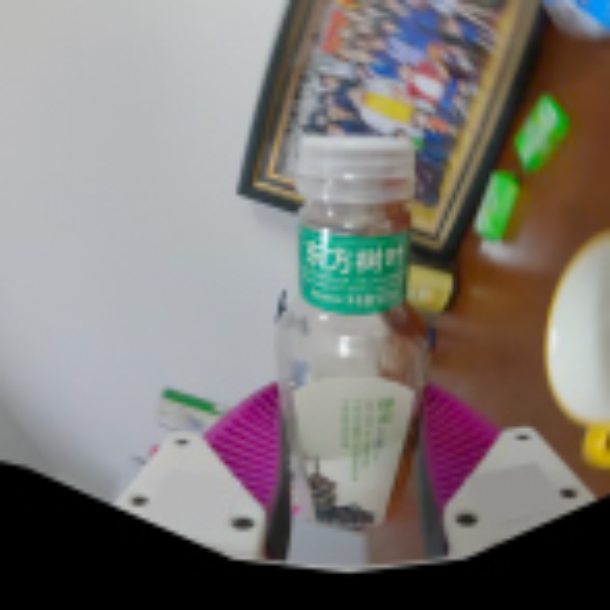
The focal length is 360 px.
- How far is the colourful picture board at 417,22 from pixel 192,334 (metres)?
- Somewhere around 0.729 m.
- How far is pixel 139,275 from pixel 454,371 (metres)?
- Somewhere around 0.627 m.
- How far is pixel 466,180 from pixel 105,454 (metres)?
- Somewhere around 1.698 m.
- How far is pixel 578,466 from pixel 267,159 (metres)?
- Somewhere around 0.527 m.
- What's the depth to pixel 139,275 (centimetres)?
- Pixel 139,275 sits about 71.6 cm away.
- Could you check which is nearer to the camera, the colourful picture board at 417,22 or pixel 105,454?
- That would be the colourful picture board at 417,22.
